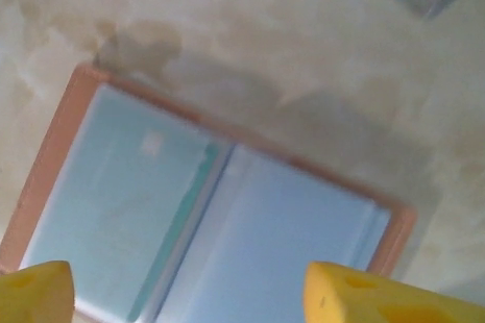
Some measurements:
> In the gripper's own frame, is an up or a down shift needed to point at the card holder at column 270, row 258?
Down
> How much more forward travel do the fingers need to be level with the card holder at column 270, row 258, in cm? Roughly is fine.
6 centimetres
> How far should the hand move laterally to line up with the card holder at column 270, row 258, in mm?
Right 35 millimetres
